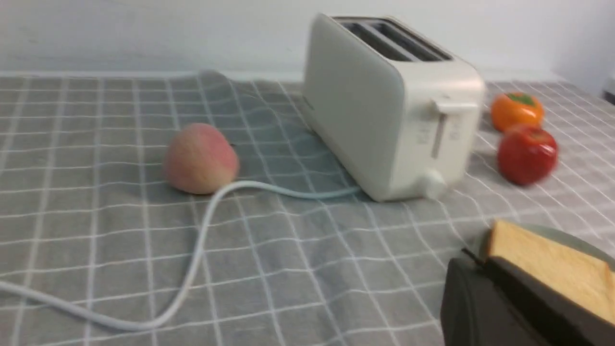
distance camera to the point at 334,327:
36.6 cm
camera-to-point at 290,58 distance:
85.2 cm
nearest to cam (the point at 481,283|the point at 568,81):
the point at 481,283
